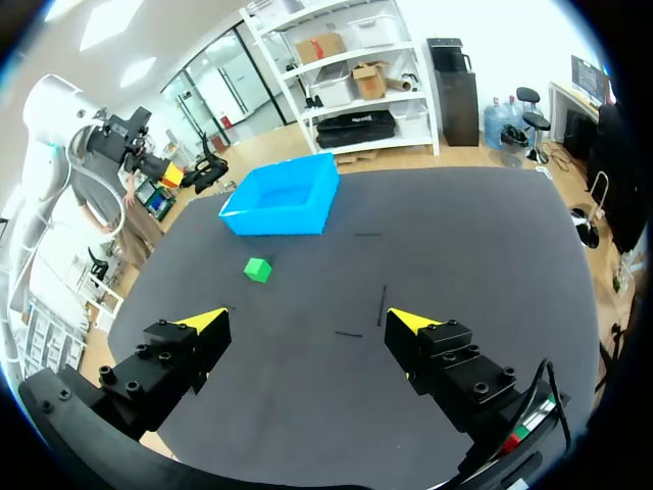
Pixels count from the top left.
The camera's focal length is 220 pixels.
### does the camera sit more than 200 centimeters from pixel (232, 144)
yes

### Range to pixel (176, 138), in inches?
approx. 150.4 inches

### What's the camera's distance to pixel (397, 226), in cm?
approx. 33.4 centimeters

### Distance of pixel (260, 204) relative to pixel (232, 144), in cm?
approx. 424.7 centimeters

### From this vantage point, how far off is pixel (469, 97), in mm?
approx. 1092 millimeters

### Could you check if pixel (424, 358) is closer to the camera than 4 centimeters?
no

